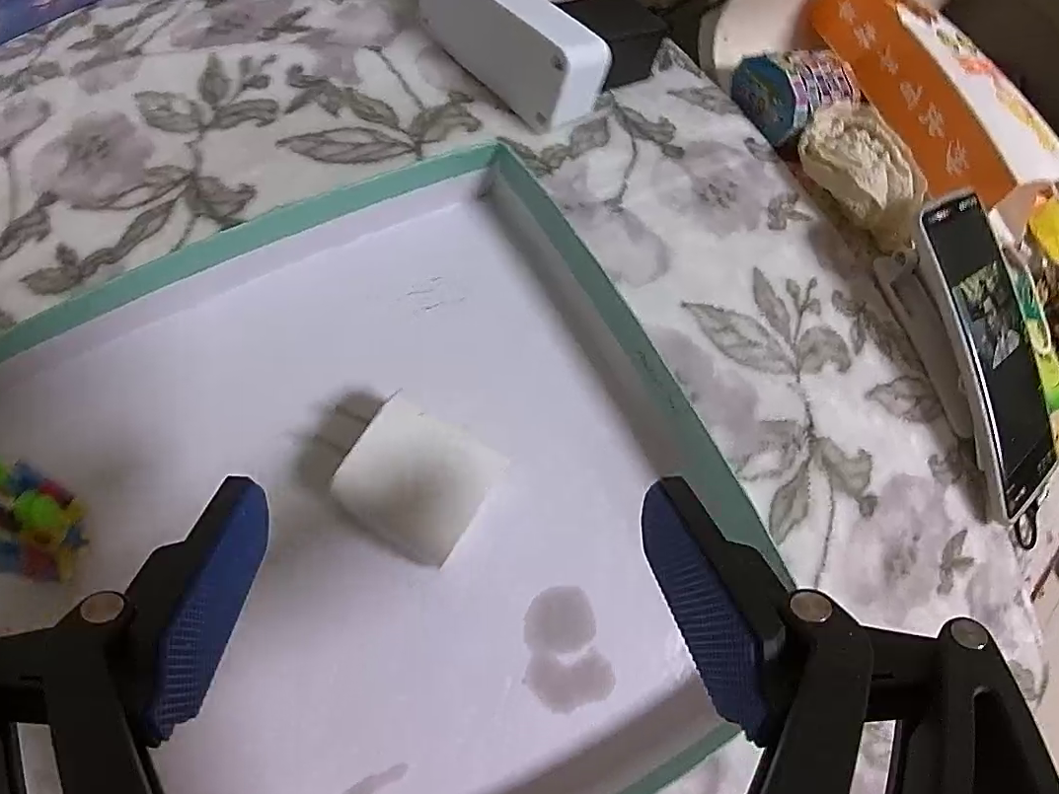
Suppose this picture is shown in an ordinary, unmirrored preview. Does the white plug charger appear on the right or left side of the colourful block toy? right
Asked which side of the colourful block toy the white plug charger is on, which answer would be a lie, left or right? left
Which of the image's two halves, right or left, should you print if you want the part of the orange carton near 936,95 out of the print? left
